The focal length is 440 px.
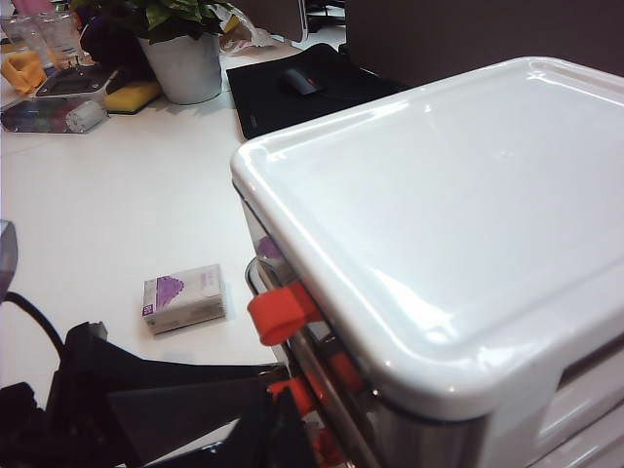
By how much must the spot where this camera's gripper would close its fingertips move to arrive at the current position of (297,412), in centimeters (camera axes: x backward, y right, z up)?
(1.0, 0.5, 0.2)

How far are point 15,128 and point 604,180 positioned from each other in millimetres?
1032

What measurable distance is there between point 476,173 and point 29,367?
0.445 metres

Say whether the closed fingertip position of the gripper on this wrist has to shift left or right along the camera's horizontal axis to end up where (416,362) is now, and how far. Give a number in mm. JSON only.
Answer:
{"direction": "right", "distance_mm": 28}

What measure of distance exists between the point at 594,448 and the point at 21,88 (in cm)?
125.0

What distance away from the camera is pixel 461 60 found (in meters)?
0.670

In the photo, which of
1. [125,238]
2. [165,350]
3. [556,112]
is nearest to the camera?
[556,112]

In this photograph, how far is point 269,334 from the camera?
13.6cm

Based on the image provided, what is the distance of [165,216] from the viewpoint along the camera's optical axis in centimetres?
59.1

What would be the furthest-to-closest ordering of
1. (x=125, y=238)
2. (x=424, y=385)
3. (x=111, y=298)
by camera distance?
(x=125, y=238) > (x=111, y=298) > (x=424, y=385)

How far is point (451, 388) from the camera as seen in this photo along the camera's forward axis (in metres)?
0.081

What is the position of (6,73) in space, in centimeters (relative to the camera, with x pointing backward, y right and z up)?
(-103.8, -73.0, 37.3)

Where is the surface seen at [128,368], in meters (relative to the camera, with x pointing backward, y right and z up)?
(-0.173, -0.073, -0.053)

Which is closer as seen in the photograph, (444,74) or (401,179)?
(401,179)

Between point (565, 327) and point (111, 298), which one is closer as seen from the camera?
point (565, 327)

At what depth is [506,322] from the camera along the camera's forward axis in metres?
0.095

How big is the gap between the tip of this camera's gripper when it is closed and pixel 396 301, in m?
0.034

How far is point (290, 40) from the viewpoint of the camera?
1.185m

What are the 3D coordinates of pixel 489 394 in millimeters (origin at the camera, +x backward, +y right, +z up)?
(-85, 33, -31)

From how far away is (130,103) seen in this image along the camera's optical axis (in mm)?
894

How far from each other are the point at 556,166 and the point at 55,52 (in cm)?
131.5

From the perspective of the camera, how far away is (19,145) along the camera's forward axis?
828 mm

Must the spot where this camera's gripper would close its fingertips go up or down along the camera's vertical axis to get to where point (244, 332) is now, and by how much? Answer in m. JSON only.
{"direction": "down", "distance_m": 0.058}

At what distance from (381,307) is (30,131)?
0.991m

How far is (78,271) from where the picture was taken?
1.706ft

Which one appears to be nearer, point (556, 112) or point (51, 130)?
point (556, 112)

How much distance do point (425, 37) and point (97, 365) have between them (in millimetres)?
701
